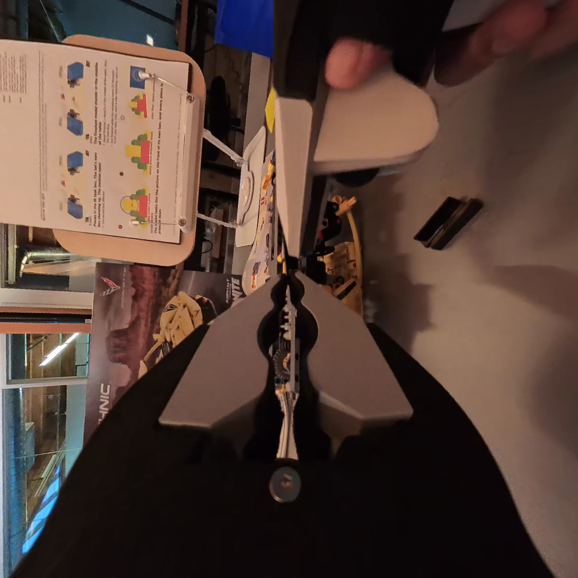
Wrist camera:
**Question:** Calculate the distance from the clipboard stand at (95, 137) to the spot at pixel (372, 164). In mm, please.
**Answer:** ~527 millimeters

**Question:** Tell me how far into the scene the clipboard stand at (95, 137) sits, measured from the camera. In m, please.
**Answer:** ~0.448 meters

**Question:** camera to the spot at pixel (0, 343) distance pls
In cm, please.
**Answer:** ~298.4 centimeters

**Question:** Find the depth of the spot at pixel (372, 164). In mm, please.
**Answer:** ~106 millimeters

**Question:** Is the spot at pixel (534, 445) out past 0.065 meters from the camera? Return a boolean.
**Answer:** true

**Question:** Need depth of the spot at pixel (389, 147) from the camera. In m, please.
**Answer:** ~0.100 meters

